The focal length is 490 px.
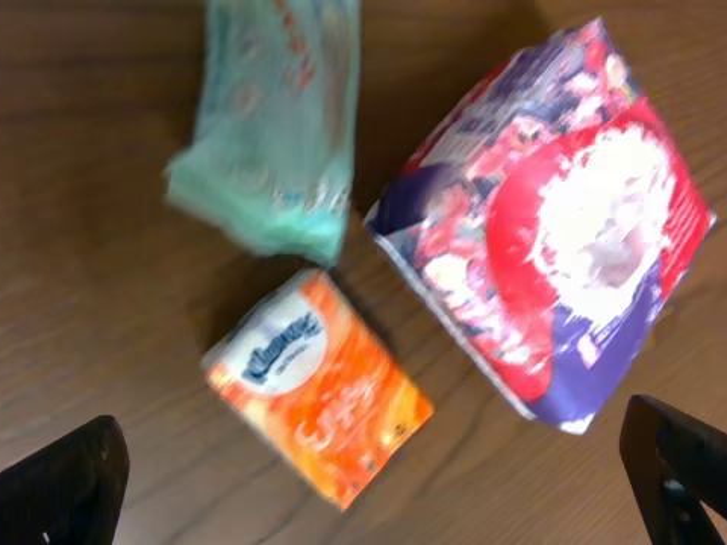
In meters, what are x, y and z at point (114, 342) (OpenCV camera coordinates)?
(-0.086, 0.024, 0.168)

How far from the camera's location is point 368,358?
0.178 m

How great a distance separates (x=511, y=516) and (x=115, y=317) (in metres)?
0.208

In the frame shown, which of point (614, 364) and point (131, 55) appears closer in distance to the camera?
point (131, 55)

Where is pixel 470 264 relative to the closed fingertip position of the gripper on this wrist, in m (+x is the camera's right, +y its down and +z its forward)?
(0.037, -0.037, 0.073)

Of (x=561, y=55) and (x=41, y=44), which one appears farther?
(x=561, y=55)

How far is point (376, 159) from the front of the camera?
211 mm

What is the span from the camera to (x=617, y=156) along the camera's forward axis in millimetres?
189

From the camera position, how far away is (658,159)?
0.654 ft

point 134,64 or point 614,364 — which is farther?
point 614,364

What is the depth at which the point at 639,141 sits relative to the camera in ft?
0.640

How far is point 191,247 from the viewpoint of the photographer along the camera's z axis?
0.178 meters

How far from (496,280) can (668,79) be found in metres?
0.222

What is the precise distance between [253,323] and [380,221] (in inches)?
2.21

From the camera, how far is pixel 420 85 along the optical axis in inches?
8.67

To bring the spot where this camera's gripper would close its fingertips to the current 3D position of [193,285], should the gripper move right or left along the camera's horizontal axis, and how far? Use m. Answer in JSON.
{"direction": "left", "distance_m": 0.061}

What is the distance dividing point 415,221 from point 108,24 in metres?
0.124

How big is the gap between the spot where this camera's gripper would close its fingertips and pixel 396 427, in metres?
0.093

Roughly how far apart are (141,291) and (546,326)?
144 mm

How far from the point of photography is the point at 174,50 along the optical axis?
6.85 inches

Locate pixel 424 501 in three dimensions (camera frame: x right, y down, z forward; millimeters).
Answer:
(28, 105, 224)

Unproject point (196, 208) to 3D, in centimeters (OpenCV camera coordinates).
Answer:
(-6.1, -2.3, 17.9)

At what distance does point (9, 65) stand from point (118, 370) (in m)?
0.104

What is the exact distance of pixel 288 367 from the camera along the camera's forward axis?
0.165m

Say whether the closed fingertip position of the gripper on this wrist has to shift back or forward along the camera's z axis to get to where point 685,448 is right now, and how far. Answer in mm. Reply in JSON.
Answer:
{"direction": "back", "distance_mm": 21}
